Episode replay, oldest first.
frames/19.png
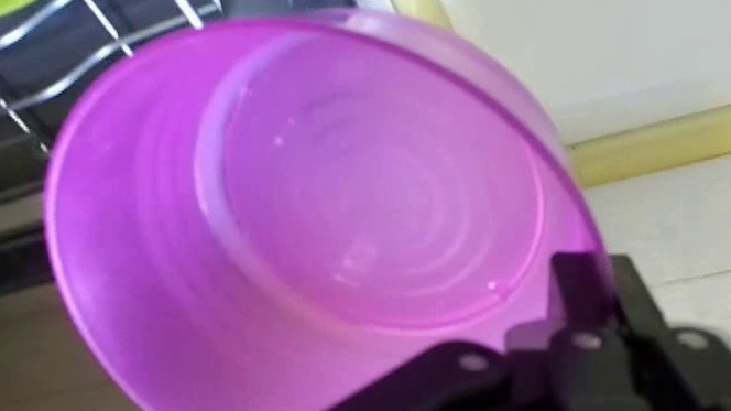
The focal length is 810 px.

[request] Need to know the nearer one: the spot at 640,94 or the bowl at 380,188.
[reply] When the spot at 640,94 and the bowl at 380,188 are compared by distance to the camera, the closer is the bowl at 380,188.
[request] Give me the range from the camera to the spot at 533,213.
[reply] The camera is separated from the spot at 533,213 by 18 centimetres.
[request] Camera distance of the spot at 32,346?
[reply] From the viewpoint of this photo, the spot at 32,346 is 66 centimetres away.
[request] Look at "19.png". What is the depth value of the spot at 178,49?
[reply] The range from the camera to the spot at 178,49 is 17 centimetres.
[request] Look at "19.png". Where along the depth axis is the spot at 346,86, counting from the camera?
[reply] The spot at 346,86 is at a depth of 18 centimetres.
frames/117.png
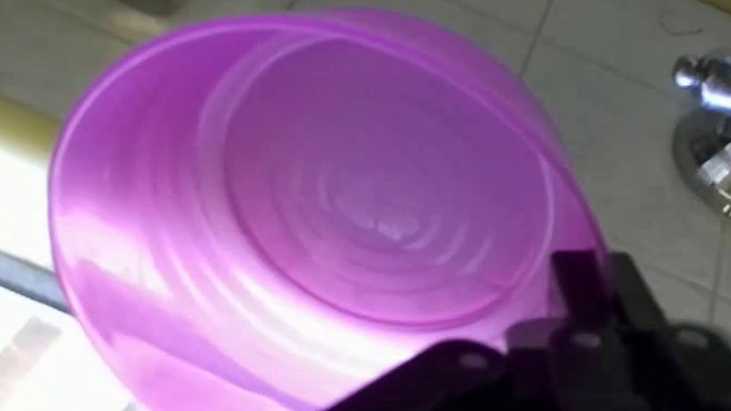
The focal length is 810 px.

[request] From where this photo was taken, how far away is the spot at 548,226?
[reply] From where the picture was taken, the spot at 548,226 is about 18 centimetres away.
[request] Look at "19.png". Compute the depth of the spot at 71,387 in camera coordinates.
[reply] The estimated depth of the spot at 71,387 from the camera is 60 centimetres.
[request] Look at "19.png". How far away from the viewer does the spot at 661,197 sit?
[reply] From where the picture was taken, the spot at 661,197 is about 45 centimetres away.
